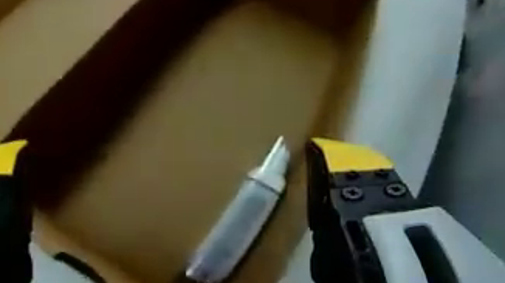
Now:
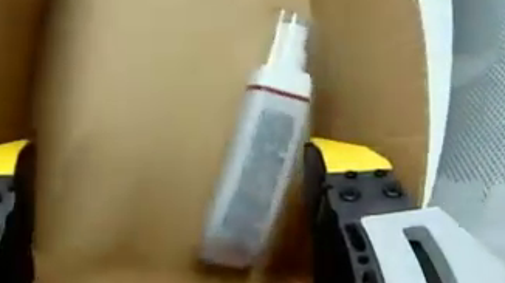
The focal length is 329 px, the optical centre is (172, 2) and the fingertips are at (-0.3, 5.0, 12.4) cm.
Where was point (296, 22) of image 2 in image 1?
[285, 146]
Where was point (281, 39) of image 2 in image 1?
[274, 154]
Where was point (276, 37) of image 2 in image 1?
[271, 152]
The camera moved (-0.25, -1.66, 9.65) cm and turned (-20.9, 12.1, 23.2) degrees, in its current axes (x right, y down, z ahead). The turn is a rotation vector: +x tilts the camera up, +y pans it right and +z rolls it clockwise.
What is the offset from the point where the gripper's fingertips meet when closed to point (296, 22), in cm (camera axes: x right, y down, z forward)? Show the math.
In image 1: (285, 146)
Lens distortion: too large to triangulate
Depth by eye ≈ 15.3 cm
Right of the camera ≈ 6.1 cm
Down from the camera ≈ 1.0 cm
From the fingertips = (right, down, depth) - fingertips = (6.1, 1.0, 15.3) - (-0.3, 5.0, 12.4) = (6.4, -4.0, 2.9) cm
Between the fingers? no
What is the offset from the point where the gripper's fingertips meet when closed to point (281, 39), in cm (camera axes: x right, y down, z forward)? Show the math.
In image 1: (274, 154)
Lens distortion: too large to triangulate
Depth by eye ≈ 14.7 cm
Right of the camera ≈ 5.1 cm
Down from the camera ≈ 1.7 cm
From the fingertips = (right, down, depth) - fingertips = (5.1, 1.7, 14.7) - (-0.3, 5.0, 12.4) = (5.4, -3.3, 2.3) cm
Between the fingers? no
